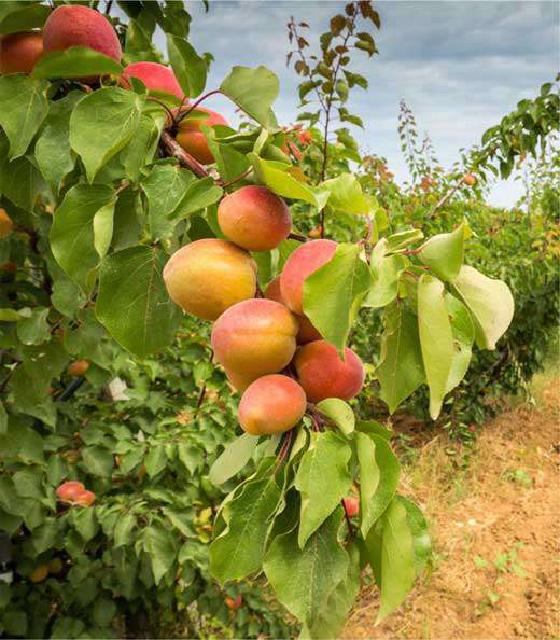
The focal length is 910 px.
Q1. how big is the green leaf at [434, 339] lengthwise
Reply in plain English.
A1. In real life, the green leaf at [434, 339] is about 2.9 inches long.

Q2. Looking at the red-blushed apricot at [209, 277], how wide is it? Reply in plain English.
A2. Side to side, the width of the red-blushed apricot at [209, 277] is about 1.8 inches.

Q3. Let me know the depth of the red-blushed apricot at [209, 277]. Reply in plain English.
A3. Looking through the camera, the red-blushed apricot at [209, 277] is about 20.3 inches away.

